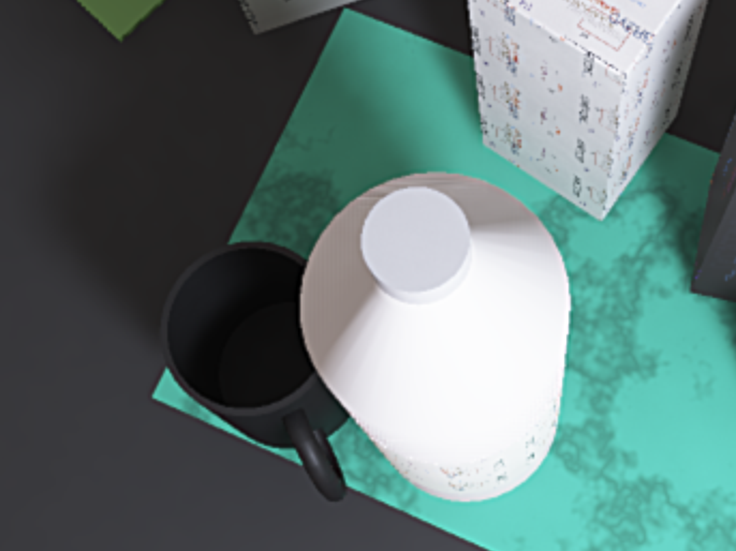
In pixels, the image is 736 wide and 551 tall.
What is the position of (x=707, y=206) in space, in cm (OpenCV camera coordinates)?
(16.3, -3.3, 70.6)

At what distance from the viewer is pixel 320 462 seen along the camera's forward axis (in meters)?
0.62

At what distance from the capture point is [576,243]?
2.368 feet

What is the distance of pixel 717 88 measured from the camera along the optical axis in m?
0.73

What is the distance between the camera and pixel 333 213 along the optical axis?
2.423ft

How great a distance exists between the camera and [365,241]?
41.0cm

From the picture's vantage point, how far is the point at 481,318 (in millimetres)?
439

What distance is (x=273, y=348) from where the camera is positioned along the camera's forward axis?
0.72 m

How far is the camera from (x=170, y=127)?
0.76 metres

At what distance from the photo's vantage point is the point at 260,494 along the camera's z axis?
2.333ft
